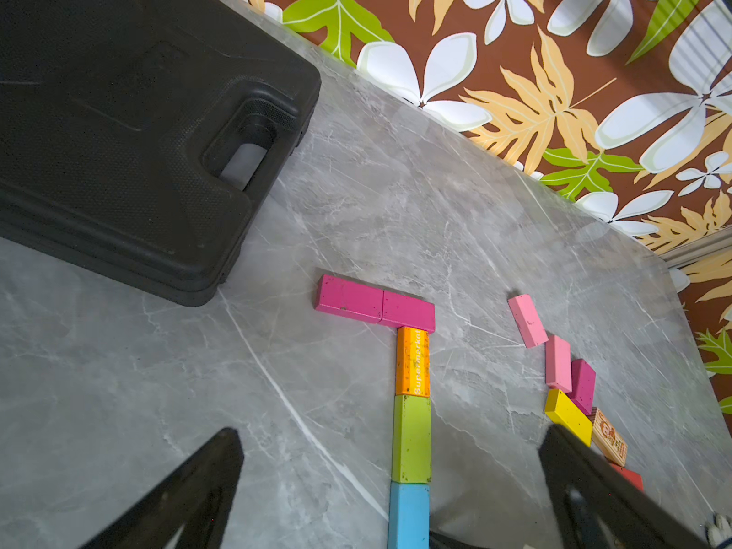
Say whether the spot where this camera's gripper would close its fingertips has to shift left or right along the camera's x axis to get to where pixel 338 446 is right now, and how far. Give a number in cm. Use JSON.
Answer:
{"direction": "left", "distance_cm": 2.8}

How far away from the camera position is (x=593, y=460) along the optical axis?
73mm

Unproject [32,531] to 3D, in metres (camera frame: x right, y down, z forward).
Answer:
(-0.169, 0.123, 0.172)

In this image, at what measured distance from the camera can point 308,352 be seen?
0.261m

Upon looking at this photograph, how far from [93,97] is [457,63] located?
1.390ft

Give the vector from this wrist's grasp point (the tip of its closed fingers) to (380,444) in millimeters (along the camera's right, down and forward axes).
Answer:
(6, 83, 163)

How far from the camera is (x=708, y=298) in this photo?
635 millimetres

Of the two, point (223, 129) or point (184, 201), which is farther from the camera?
point (223, 129)

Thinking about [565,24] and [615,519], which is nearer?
[615,519]

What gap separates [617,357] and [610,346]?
0.067 feet

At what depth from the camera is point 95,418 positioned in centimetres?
19.7

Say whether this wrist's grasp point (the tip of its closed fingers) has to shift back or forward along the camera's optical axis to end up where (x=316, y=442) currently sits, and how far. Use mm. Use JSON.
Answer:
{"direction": "forward", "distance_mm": 144}

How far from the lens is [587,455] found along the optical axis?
2.93 inches

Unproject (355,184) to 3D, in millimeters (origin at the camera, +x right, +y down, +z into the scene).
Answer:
(-10, -96, 351)

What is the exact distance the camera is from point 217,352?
0.769 feet

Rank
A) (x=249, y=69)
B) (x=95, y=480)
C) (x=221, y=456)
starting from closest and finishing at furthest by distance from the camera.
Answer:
(x=221, y=456)
(x=95, y=480)
(x=249, y=69)

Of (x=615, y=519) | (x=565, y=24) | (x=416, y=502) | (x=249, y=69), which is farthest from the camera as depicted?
(x=565, y=24)

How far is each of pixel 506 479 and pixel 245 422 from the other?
249 millimetres

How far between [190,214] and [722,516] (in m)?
0.752

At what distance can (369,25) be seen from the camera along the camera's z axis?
41.4 centimetres

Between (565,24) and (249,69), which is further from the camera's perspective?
(565,24)

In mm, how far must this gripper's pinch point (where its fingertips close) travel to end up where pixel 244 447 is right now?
166

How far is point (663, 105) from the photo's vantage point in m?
0.433

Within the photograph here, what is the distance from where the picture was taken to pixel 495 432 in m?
0.307

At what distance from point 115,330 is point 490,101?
0.531 metres

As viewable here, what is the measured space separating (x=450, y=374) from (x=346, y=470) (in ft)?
0.435

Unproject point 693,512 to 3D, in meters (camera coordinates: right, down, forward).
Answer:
(0.453, 0.308, 0.392)
